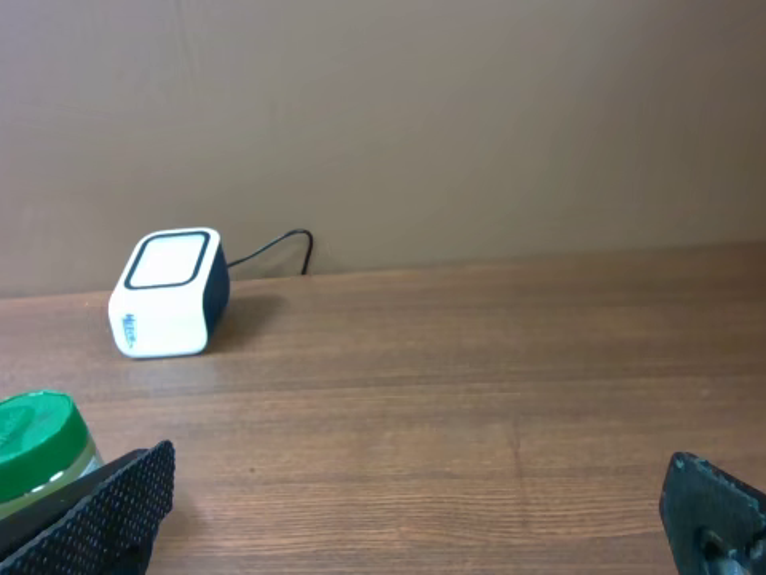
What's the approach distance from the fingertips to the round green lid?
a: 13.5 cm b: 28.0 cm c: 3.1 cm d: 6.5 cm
a
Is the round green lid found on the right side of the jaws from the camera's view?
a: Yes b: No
b
